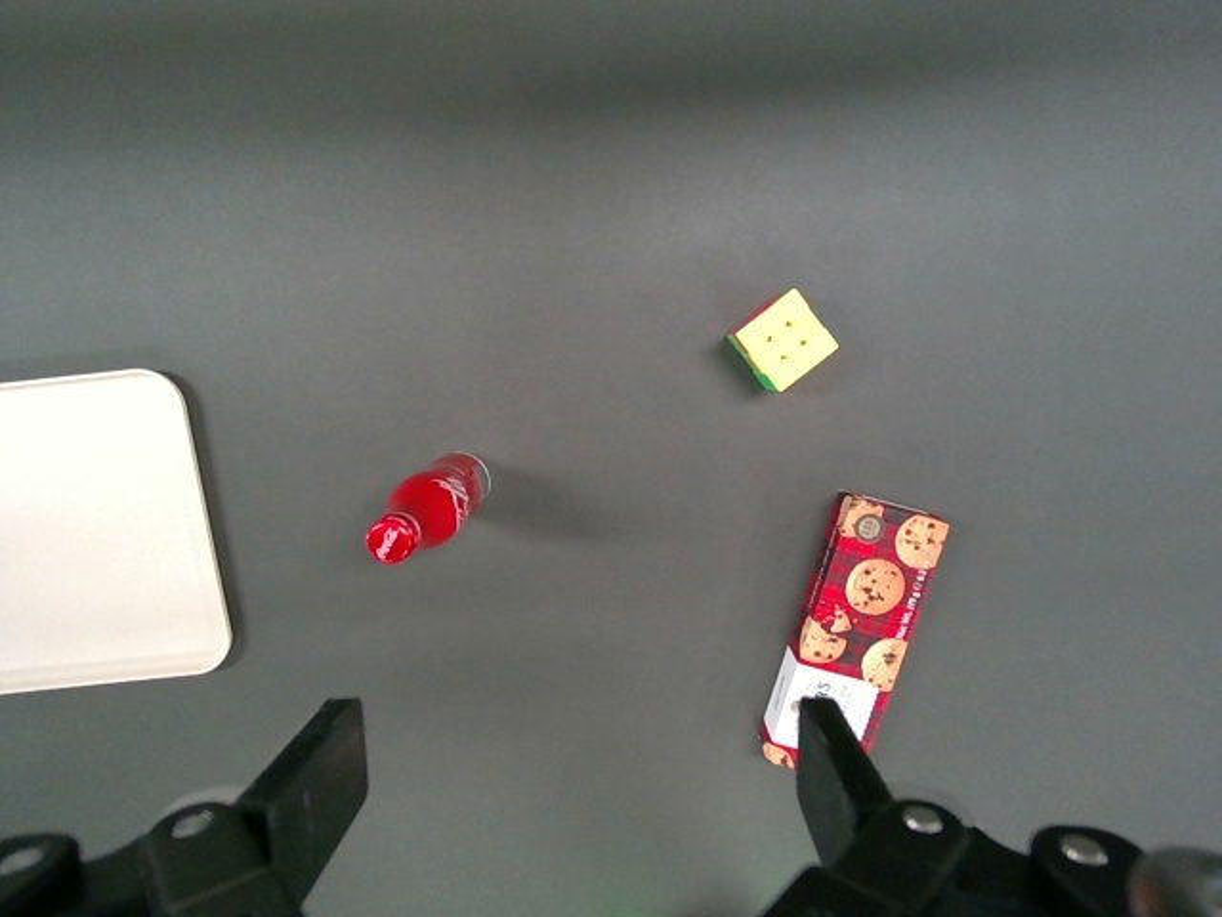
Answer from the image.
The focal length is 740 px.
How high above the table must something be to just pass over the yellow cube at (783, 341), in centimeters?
It reaches 5.4 cm.
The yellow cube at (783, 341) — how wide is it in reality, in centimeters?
Approximately 6.1 cm.
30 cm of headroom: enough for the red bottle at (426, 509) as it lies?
Yes.
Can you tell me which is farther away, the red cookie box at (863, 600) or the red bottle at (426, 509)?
The red cookie box is further.
